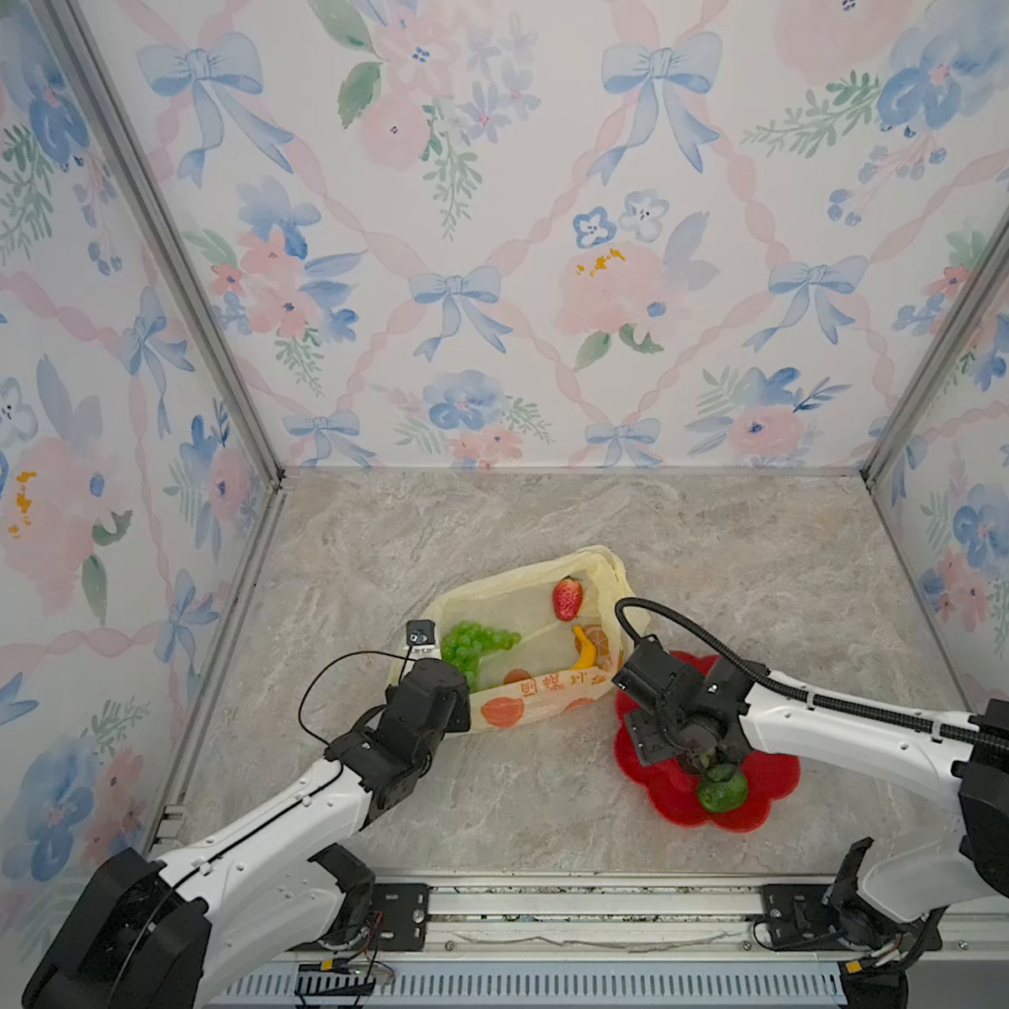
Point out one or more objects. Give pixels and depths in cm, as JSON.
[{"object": "aluminium base rail frame", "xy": [472, 940], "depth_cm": 74.3}]
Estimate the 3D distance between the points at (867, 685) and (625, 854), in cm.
45.1
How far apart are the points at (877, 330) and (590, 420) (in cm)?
49.7
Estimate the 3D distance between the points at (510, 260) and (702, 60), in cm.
34.2
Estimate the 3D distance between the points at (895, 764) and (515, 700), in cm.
49.1
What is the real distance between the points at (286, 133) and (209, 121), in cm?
9.1
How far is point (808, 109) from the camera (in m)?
0.797
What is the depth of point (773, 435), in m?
1.207
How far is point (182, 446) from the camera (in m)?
0.968
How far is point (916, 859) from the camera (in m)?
0.569
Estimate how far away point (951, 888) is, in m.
0.546
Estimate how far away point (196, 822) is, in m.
0.830
